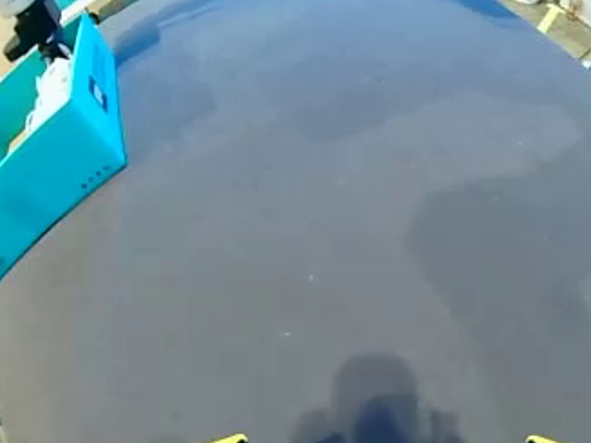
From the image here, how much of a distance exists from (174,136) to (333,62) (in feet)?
0.759

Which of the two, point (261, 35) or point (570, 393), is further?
point (261, 35)

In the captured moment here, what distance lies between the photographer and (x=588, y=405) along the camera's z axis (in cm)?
22.6

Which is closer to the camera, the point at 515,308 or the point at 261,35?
the point at 515,308

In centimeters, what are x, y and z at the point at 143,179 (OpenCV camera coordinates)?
(-19.8, -6.0, 46.8)

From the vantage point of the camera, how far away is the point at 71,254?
44.7 cm

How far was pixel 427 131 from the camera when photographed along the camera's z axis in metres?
0.402

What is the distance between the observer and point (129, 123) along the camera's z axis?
54.1cm

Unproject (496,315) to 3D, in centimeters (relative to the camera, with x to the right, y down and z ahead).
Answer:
(17.1, 7.8, 28.8)

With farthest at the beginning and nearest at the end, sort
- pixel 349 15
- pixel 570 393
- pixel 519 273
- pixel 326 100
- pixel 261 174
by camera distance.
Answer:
pixel 349 15
pixel 326 100
pixel 261 174
pixel 519 273
pixel 570 393

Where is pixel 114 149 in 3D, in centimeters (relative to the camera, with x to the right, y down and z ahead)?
(-24.6, -10.5, 47.0)

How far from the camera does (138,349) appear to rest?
0.356 m

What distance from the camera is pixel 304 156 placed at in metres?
0.419

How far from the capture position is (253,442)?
28.6 centimetres

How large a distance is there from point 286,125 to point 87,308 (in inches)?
12.40

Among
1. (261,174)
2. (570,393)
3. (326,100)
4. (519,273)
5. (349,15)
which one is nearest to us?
(570,393)

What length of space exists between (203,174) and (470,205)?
0.975ft

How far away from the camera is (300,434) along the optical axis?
0.920 ft

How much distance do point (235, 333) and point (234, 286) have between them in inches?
1.80

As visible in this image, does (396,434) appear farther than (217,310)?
No

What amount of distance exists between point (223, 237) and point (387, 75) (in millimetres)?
286

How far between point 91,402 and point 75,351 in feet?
0.214

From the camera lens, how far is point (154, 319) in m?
0.368
